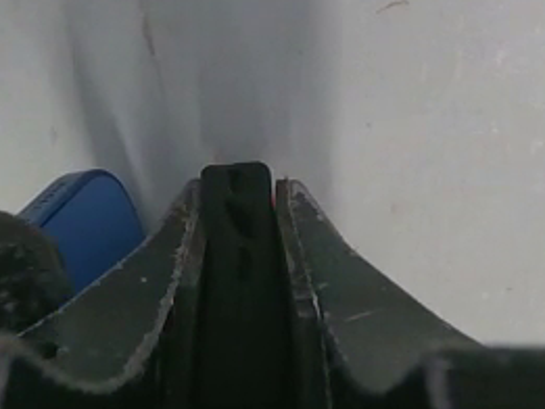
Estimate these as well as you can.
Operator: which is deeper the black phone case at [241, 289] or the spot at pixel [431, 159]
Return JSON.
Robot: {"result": "spot at pixel [431, 159]"}
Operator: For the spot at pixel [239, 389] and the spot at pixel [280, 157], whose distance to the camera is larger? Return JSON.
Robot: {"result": "spot at pixel [280, 157]"}
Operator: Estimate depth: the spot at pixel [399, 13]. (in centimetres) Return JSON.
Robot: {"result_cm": 14.7}
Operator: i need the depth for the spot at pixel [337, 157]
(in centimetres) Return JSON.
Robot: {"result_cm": 16.0}
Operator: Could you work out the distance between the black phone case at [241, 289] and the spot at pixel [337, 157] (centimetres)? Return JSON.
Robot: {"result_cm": 5.7}
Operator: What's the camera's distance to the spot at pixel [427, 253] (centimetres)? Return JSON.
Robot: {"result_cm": 16.7}
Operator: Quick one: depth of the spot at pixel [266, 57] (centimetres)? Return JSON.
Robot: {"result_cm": 15.2}
